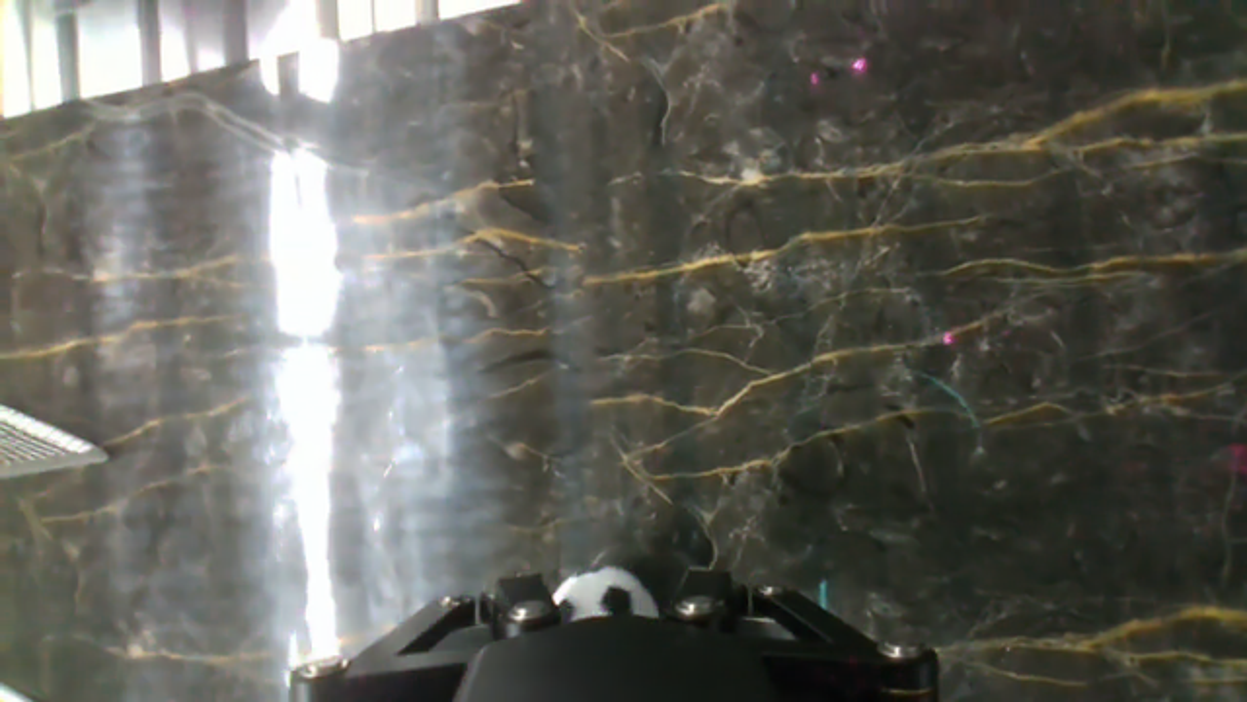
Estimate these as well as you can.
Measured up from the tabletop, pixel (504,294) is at 0.0 centimetres.
